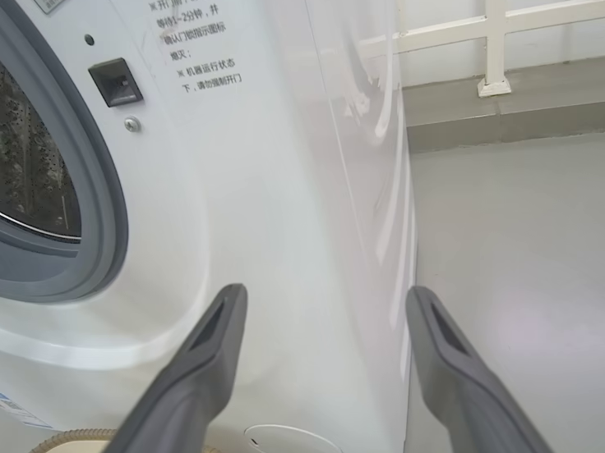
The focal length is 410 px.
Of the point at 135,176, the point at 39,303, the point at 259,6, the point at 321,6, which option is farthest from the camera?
the point at 39,303

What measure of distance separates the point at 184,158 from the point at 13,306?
302 millimetres

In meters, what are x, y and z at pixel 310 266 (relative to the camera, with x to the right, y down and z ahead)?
(0.005, 0.022, 0.221)

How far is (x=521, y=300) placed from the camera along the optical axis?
0.55 m

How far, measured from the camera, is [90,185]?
0.808 feet

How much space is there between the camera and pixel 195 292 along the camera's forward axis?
0.28 m

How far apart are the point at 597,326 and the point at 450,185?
0.39 m

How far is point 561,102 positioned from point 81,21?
0.91 meters

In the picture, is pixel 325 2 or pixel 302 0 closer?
pixel 302 0

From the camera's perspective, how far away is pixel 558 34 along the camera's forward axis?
850 millimetres

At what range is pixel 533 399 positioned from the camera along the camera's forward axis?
0.44 meters

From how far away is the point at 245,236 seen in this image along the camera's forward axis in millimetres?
219

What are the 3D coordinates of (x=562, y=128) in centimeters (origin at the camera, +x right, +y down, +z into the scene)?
(55.4, -20.9, 83.3)

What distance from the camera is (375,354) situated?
0.29 m

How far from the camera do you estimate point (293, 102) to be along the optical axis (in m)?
0.17

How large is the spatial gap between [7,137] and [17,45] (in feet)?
1.23

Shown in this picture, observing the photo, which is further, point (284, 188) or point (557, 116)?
point (557, 116)

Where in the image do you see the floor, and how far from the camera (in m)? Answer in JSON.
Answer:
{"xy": [568, 322], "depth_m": 0.502}
